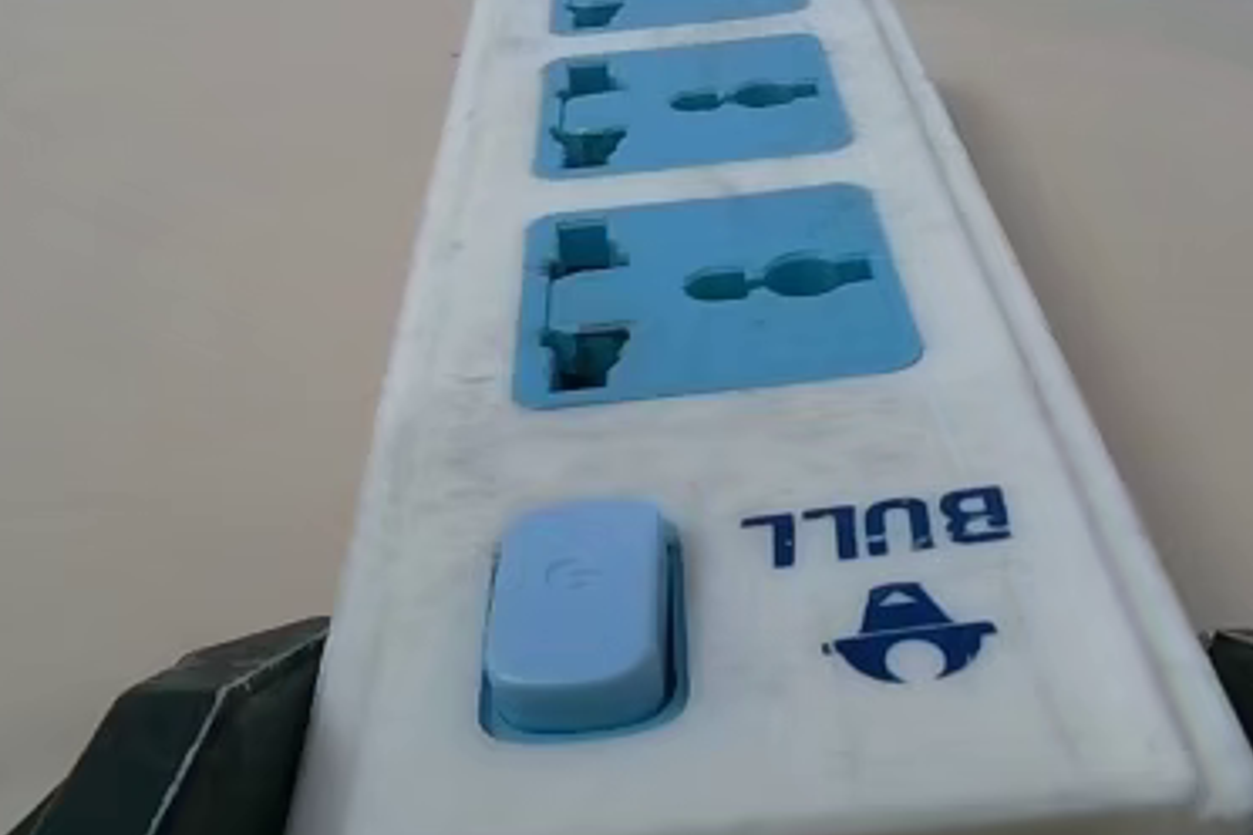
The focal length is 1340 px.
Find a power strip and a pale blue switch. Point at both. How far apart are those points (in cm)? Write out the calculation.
Power strip: at (773, 718), depth ≈ 7.9 cm
Pale blue switch: at (581, 621), depth ≈ 8.1 cm
Offset in the image plane ≈ 1.3 cm
Depth offset = 8.1 - 7.9 = 0.2 cm
Total distance = √(offset in the image plane² + depth offset²) = √(1.3² + 0.2²) = 1.3 cm
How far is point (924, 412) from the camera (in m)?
0.100
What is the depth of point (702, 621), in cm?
8.6
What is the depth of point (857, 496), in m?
0.093
